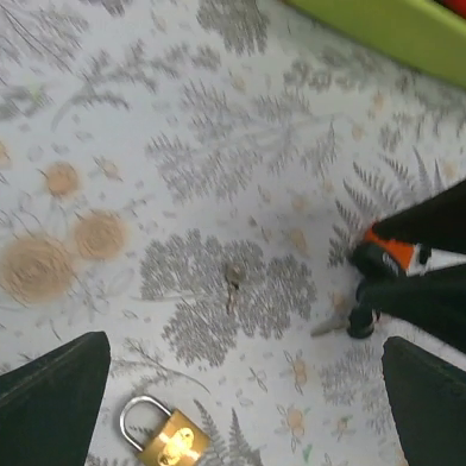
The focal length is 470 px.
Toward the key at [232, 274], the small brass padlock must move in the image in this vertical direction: up.
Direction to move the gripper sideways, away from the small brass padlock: right.
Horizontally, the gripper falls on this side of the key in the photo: right
